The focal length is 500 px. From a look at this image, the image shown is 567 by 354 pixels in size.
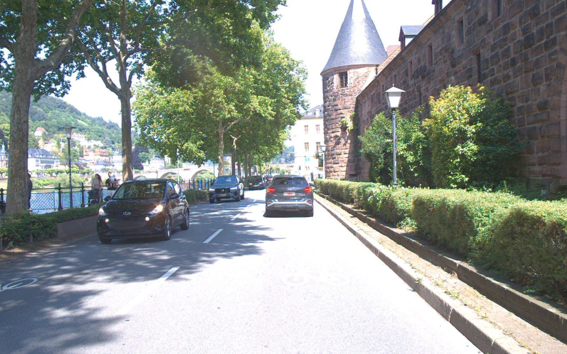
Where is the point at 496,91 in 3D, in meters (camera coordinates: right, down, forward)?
(7.87, -3.01, 18.52)

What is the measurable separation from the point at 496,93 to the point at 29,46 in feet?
52.0

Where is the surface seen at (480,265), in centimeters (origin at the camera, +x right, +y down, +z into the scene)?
(248, 106, 630)

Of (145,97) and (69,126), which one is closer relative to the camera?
(69,126)

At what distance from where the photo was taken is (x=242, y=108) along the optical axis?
56.1 meters

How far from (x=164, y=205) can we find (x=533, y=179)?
39.5 feet

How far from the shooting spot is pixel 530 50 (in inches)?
653

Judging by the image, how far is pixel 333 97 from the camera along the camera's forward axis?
51849 mm

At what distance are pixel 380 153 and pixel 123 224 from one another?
930 inches

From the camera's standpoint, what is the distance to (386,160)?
26919mm

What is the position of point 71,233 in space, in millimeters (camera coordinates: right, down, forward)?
(-5837, 1477, 13960)

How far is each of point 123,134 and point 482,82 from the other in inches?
671

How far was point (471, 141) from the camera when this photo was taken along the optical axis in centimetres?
1784

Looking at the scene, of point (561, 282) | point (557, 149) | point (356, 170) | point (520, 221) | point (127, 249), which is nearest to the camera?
point (561, 282)

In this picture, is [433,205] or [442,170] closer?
[433,205]

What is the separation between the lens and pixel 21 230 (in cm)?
1135

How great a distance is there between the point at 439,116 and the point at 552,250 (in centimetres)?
1395

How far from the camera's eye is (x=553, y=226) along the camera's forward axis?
469cm

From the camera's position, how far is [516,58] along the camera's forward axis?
17522 millimetres

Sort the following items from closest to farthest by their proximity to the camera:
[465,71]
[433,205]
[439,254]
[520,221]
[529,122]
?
1. [520,221]
2. [439,254]
3. [433,205]
4. [529,122]
5. [465,71]

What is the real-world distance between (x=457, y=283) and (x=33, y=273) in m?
6.95

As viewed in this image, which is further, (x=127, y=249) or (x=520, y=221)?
(x=127, y=249)

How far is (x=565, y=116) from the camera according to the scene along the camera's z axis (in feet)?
48.6
